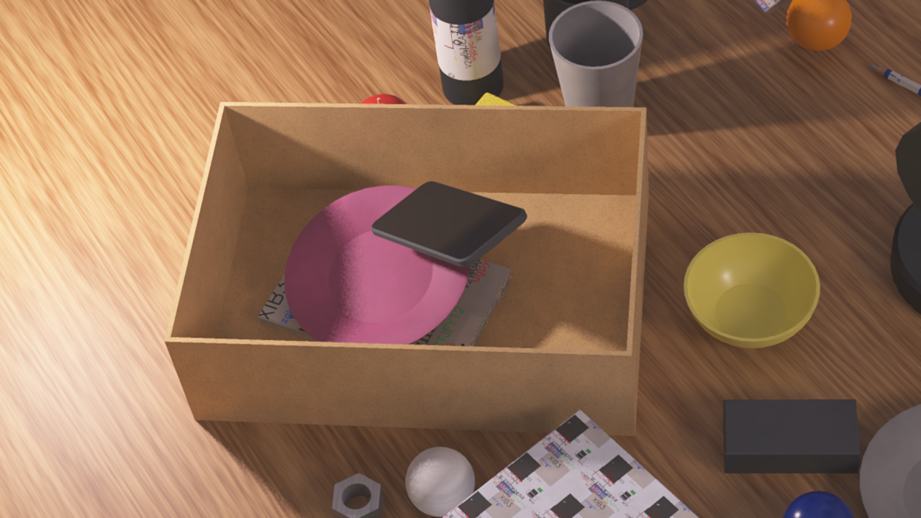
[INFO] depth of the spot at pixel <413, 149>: 1.7 meters
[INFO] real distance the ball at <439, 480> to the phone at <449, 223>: 0.2 meters
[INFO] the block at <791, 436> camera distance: 1.6 meters
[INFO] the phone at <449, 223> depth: 1.6 meters
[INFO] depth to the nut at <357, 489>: 1.6 meters
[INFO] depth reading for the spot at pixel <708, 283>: 1.7 meters
